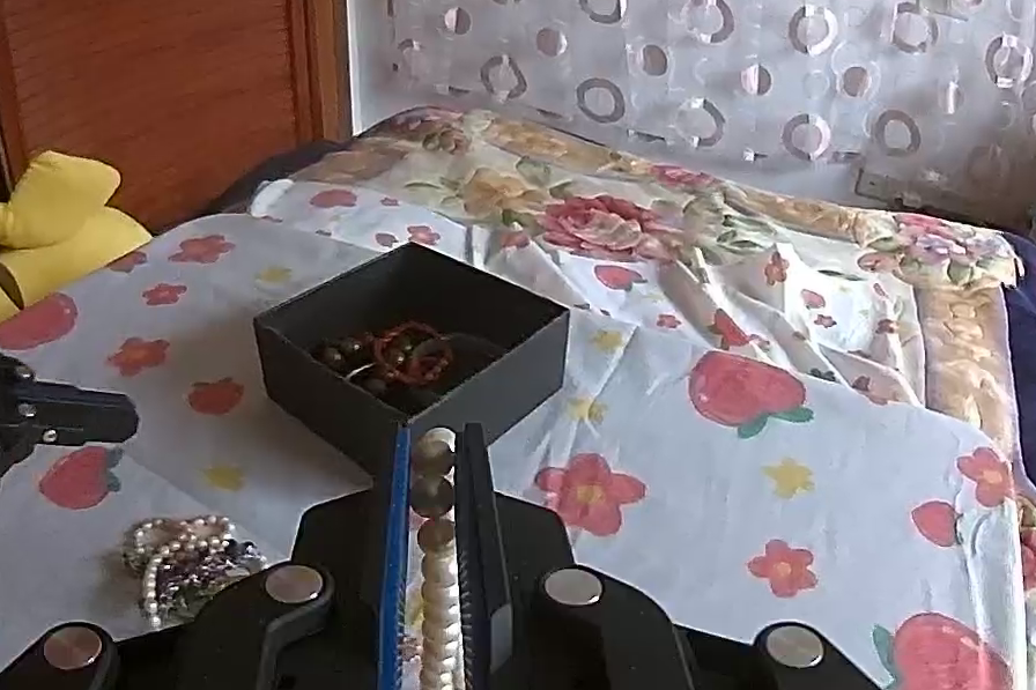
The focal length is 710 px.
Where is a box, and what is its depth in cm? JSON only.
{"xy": [412, 280], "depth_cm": 46.6}
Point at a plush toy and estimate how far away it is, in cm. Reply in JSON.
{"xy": [52, 234], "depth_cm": 77.4}
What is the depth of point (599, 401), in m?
0.409
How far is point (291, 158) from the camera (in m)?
1.428
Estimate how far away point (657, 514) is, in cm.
32.9
